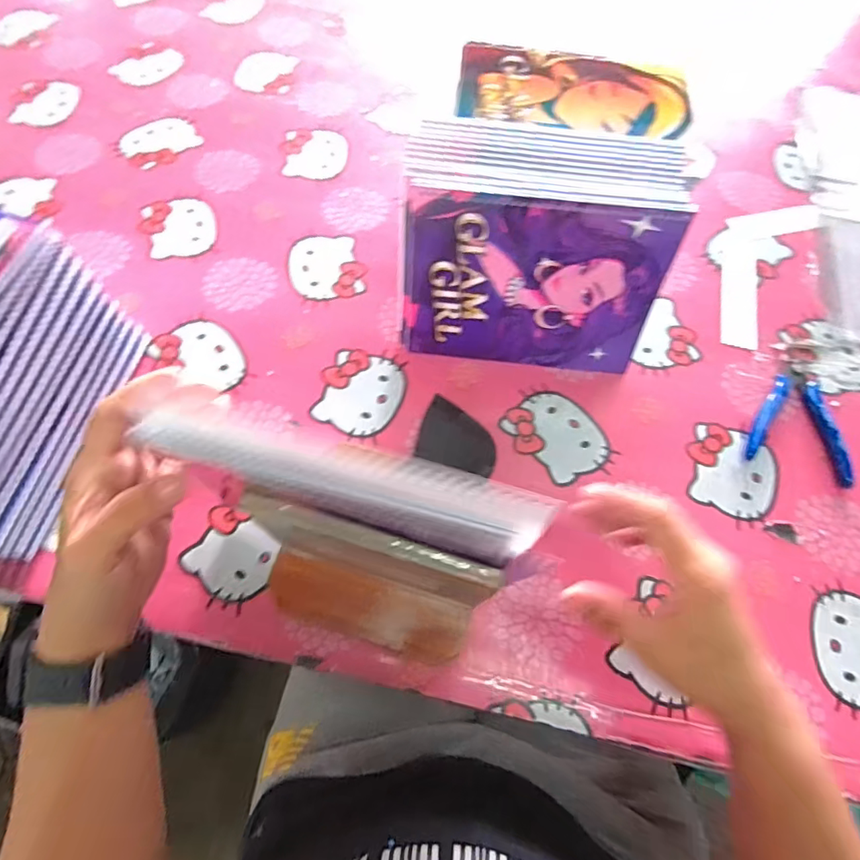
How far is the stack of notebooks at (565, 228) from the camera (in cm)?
44.4
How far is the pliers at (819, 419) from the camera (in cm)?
44.2
